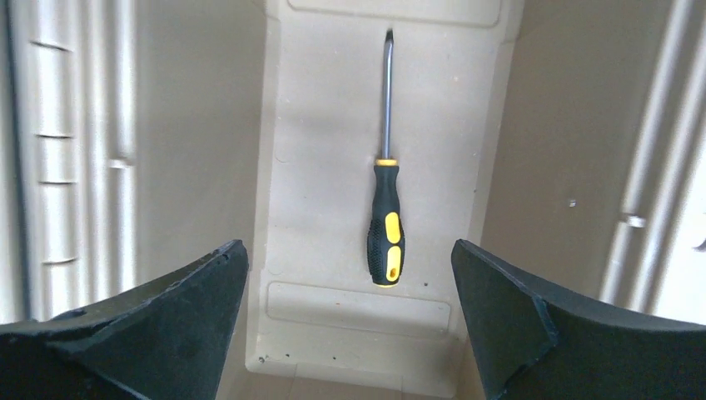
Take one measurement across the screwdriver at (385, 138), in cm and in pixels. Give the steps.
Real size ≈ 19.4 cm
Edges: (385, 36), (385, 287)
Size in pixels = 287 − 36 = 251 px
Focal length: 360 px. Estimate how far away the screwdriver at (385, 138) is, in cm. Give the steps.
Depth = focal length × real size / size in pixels = 360 × 19.4 / 251 = 27.8 cm
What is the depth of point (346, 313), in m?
0.320
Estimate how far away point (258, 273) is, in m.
0.312
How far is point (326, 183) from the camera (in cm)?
29.9
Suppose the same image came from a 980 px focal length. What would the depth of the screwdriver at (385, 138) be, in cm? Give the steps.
Depth = focal length × real size / size in pixels = 980 × 19.4 / 251 = 75.7 cm
